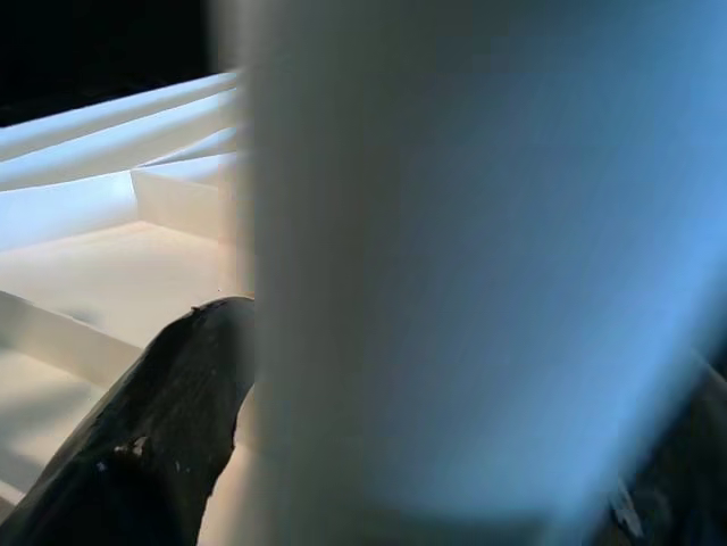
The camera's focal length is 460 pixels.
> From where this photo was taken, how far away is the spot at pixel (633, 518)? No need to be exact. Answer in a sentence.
The z-distance from the camera to the spot at pixel (633, 518) is 65 millimetres.
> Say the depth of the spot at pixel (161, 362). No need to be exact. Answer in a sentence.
In this image, the depth of the spot at pixel (161, 362) is roughly 71 millimetres.
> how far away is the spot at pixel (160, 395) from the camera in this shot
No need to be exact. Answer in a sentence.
The camera is separated from the spot at pixel (160, 395) by 63 millimetres.
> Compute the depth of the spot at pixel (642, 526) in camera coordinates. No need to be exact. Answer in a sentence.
The photo places the spot at pixel (642, 526) at a depth of 64 millimetres.
